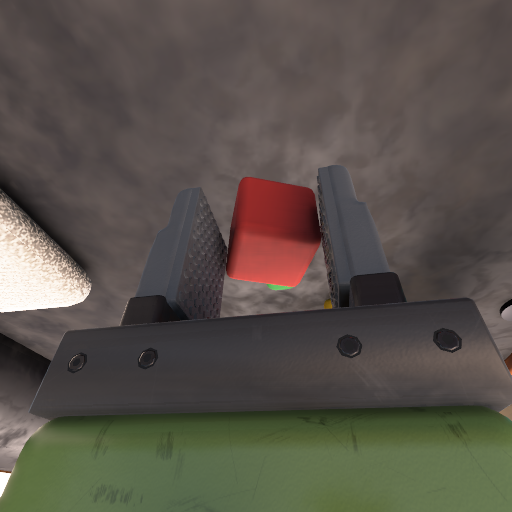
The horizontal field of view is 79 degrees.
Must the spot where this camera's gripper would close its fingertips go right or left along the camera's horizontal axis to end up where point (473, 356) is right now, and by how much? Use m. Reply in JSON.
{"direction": "right", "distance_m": 0.034}

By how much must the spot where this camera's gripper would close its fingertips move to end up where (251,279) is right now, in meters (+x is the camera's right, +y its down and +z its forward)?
(-0.006, 0.028, 0.004)

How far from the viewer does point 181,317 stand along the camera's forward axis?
0.308 ft

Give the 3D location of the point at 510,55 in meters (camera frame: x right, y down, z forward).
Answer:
(0.151, -0.119, 0.183)

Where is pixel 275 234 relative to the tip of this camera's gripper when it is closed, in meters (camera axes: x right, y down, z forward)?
(0.003, 0.010, -0.016)

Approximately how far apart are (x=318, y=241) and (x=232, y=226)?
3.7 cm

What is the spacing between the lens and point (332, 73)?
19.3 cm

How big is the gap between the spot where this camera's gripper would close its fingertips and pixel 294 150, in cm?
12.3

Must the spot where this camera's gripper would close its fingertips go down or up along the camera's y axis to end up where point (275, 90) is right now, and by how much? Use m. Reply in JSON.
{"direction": "up", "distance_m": 0.090}

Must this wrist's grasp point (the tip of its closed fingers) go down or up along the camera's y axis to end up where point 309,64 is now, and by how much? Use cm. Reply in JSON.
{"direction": "up", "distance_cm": 10.0}

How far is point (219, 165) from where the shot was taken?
24.5cm

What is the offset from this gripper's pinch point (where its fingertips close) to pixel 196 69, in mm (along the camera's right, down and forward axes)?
(-42, -99, 63)

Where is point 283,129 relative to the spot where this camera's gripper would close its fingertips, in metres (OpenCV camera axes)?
(0.015, -0.073, 0.091)

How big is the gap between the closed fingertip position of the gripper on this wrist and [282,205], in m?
0.010

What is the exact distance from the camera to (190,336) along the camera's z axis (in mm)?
70

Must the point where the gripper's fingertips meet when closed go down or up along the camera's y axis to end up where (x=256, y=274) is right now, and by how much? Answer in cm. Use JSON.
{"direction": "down", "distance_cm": 2.6}

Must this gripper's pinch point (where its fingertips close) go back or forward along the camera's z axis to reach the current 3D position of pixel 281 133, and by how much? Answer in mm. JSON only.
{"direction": "forward", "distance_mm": 94}

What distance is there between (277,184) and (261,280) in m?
0.042

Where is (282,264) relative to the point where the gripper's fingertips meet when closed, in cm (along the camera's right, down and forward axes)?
(0.6, 2.1, -0.5)
